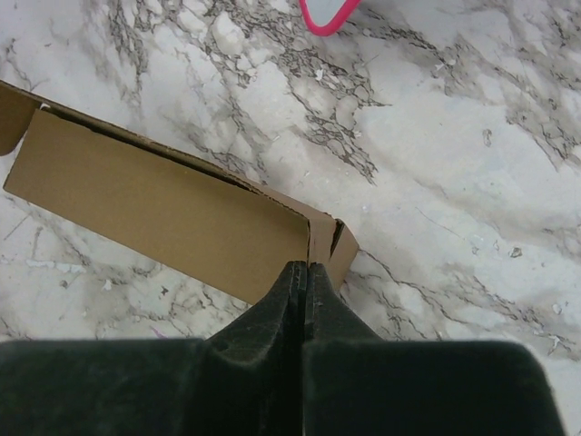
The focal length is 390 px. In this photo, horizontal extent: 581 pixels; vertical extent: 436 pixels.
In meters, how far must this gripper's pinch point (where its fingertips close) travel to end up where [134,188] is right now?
0.103

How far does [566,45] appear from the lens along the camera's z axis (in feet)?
0.828

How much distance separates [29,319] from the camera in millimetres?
316

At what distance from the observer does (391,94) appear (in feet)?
0.905

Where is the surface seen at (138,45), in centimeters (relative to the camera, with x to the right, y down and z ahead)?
(-12.4, -14.1, 33.3)

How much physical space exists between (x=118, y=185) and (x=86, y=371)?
0.602ft

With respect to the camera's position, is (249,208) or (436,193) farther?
(436,193)

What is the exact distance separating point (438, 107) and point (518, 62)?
63 mm

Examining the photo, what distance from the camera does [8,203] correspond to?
338 mm

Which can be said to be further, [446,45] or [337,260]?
[446,45]

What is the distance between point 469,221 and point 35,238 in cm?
32.8

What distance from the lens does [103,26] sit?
34.4 cm

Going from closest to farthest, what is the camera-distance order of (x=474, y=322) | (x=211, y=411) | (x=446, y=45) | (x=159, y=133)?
1. (x=211, y=411)
2. (x=474, y=322)
3. (x=446, y=45)
4. (x=159, y=133)

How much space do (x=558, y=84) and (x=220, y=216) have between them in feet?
0.786

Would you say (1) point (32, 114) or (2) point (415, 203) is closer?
(1) point (32, 114)

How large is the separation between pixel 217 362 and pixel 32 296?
13.45 inches

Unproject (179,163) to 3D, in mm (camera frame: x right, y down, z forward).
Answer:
(-55, -27, 200)

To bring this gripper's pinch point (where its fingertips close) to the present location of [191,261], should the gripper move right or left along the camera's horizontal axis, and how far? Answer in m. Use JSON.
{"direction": "left", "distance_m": 0.054}

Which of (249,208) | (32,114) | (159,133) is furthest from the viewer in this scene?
(159,133)

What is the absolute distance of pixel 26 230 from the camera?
330mm

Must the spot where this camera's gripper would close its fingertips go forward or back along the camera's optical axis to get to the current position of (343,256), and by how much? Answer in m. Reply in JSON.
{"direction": "forward", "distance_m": 0.080}

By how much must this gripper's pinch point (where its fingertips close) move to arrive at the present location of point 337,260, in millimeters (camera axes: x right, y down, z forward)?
(19, 4, 70)

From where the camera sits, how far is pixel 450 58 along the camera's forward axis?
27.0cm

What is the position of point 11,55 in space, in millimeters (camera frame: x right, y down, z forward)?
(-242, -141, 362)

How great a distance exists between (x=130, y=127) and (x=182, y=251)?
0.172 m

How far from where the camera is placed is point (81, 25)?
1.147 feet

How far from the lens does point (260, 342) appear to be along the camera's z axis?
7.5cm
